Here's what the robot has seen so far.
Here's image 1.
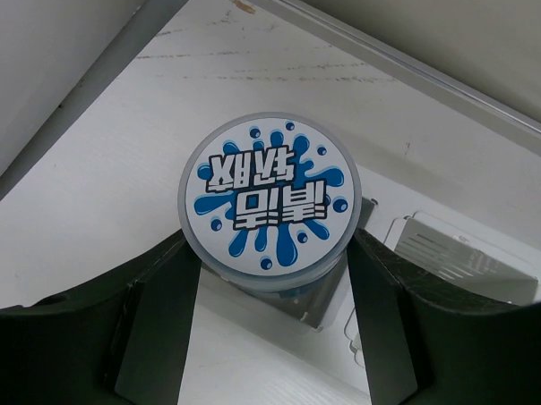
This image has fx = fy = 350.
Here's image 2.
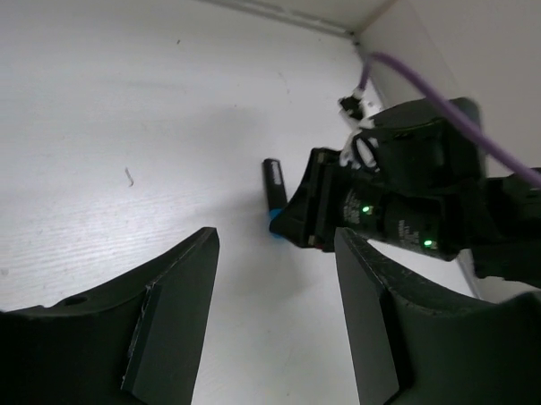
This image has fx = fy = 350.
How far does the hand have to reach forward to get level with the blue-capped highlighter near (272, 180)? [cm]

20.8 cm

